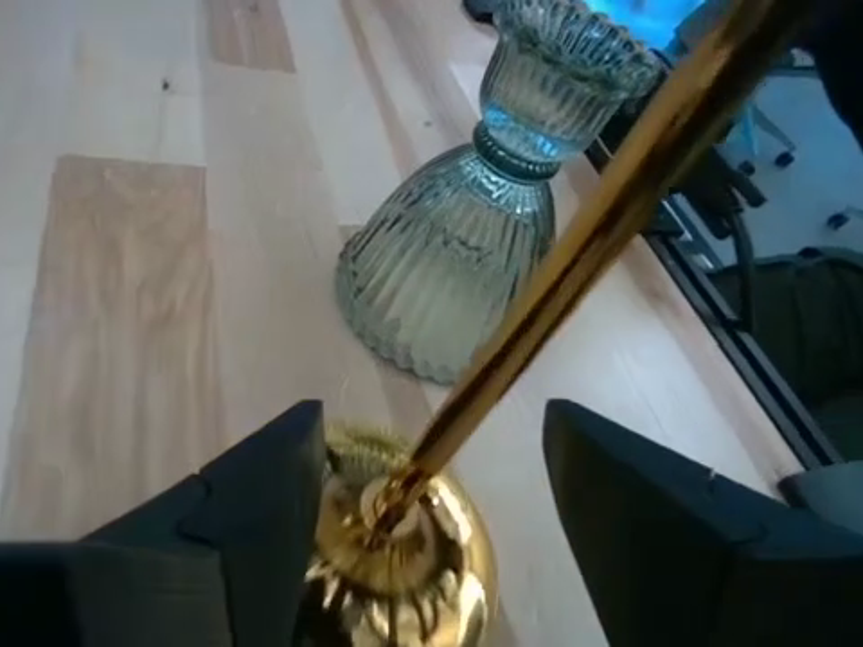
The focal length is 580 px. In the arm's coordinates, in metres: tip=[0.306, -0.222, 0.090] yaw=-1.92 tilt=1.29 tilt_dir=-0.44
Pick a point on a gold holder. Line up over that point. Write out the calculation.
Gold holder: pixel (403, 572)
Going straight down, the gripper lands at: (381, 533)
Gap right in the image ≈ 0.006 m
Gap up in the image ≈ -0.006 m
Image right, in the arm's axes = (cos(yaw), sin(yaw)) = (cos(-1.92), sin(-1.92)) = (-0.342, -0.940)
Image up, in the arm's axes = (-sin(yaw), cos(yaw)) = (0.940, -0.342)
Move = gap right × image right + gap up × image up = 0.006 × (-0.342, -0.940) + (-0.006) × (0.940, -0.342) = (-0.008, -0.004) m
Goal = tip + move = (0.306, -0.222) + (-0.008, -0.004) = (0.298, -0.226) m
Distance to move = √((-0.008)² + (-0.004)²) = 0.009 m
Lined up to begin with (within 0.02 m)? 0.009 < 0.02, so yes
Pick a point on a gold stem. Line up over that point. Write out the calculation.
Gold stem: pixel (714, 79)
Going straight down, the gripper lands at: (381, 533)
Gap right in the image ≈ -0.008 m, after correcting for the viewing angle (in raw pixels, the point is right of the landing spot)
Gap up in the image ≈ -0.031 m, after correcting for the viewing angle (in raw pixels, the point is above the landing spot)
Image right, in the arm's axes = (cos(yaw), sin(yaw)) = (cos(-1.92), sin(-1.92)) = (-0.342, -0.940)
Image up, in the arm's axes = (-sin(yaw), cos(yaw)) = (0.940, -0.342)
Move = gap right × image right + gap up × image up = -0.008 × (-0.342, -0.940) + (-0.031) × (0.940, -0.342) = (-0.026, 0.018) m
Goal = tip + move = (0.306, -0.222) + (-0.026, 0.018) = (0.280, -0.204) m
Distance to move = √((-0.026)² + 0.018²) = 0.032 m
Lined up to begin with (within 0.02 m)? 0.032 ≥ 0.02, so no
